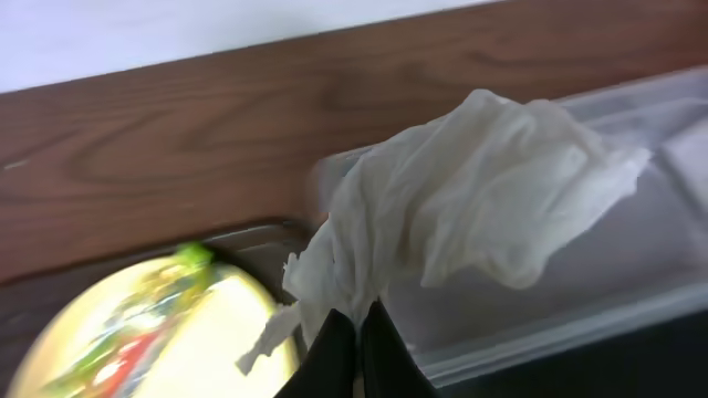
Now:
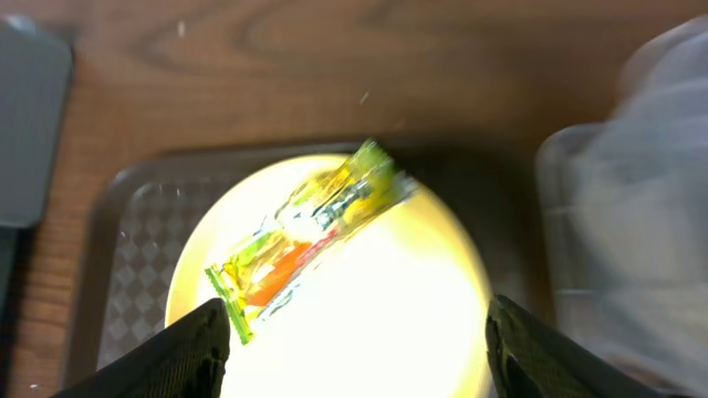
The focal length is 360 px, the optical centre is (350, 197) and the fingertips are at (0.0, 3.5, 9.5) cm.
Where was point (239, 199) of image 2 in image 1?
[77, 312]
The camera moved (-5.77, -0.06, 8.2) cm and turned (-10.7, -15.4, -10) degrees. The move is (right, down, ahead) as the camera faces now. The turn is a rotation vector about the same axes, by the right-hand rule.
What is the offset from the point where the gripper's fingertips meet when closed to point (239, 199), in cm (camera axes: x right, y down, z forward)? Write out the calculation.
Match in image 1: (77, 312)
Lens distortion: small, but the shift is too small to rely on once the turn is undone
Depth ≈ 22.7 cm
Right of the camera = (x - centre x) · depth / focal length = (239 - 350) · 22.7 / 360 = -7.0 cm
Down from the camera = (y - centre y) · depth / focal length = (199 - 197) · 22.7 / 360 = 0.1 cm
Offset = (right, down, depth) - fingertips = (-7.0, 0.1, 22.7) - (0.0, 3.5, 9.5) = (-7.0, -3.4, 13.2) cm
Between the fingers? no
